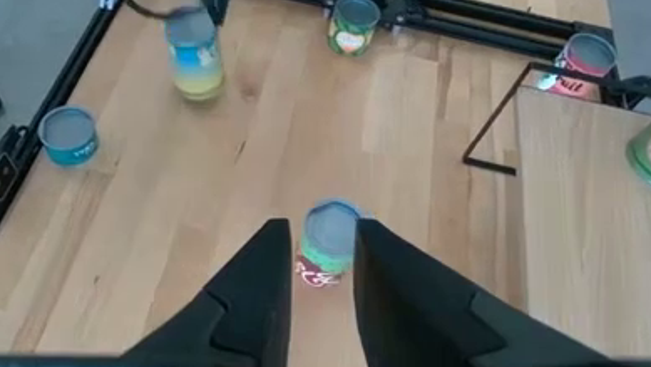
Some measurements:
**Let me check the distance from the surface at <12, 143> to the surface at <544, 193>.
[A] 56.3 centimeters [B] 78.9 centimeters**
[A] 56.3 centimeters

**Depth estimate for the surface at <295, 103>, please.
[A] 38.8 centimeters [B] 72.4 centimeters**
[B] 72.4 centimeters

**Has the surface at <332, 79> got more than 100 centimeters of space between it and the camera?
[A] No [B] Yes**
[A] No

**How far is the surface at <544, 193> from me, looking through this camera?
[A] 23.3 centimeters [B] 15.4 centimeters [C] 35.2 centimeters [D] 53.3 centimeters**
[D] 53.3 centimeters

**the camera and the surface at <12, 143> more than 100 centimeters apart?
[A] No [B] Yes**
[A] No

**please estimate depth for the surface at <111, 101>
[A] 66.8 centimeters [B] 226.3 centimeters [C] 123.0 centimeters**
[A] 66.8 centimeters

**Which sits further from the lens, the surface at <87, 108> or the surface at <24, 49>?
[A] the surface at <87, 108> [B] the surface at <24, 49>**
[B] the surface at <24, 49>

